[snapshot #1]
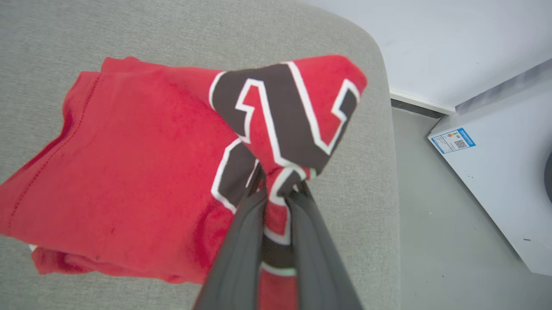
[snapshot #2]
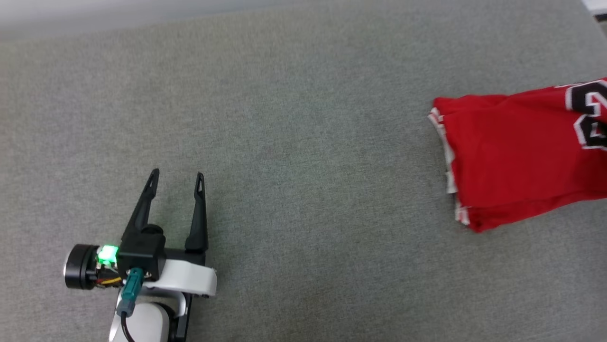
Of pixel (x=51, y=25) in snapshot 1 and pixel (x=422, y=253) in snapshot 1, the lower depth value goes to pixel (x=51, y=25) in snapshot 1.
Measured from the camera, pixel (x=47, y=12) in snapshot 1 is 7.8 in away.
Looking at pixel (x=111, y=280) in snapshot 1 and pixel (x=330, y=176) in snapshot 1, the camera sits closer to pixel (x=111, y=280) in snapshot 1.
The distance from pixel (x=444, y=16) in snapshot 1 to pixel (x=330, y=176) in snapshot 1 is 18.8 in.
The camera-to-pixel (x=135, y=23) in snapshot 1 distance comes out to 8.6 in.
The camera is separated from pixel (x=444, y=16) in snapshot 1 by 16.8 in.
